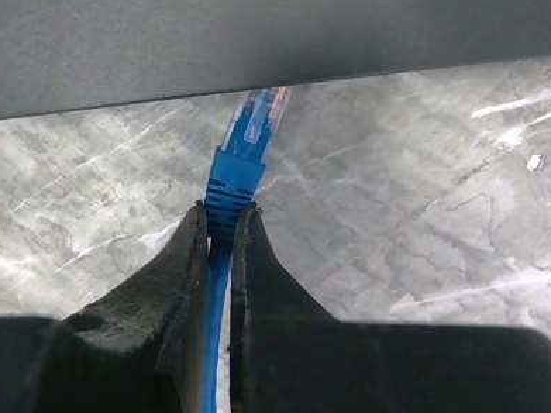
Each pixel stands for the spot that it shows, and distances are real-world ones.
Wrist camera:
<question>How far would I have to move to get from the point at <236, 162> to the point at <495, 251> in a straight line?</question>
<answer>8.4 cm</answer>
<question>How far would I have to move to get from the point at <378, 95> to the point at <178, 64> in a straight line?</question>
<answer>5.8 cm</answer>
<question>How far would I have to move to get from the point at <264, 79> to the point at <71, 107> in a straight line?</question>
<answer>4.7 cm</answer>
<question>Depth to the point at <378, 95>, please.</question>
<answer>15.2 cm</answer>
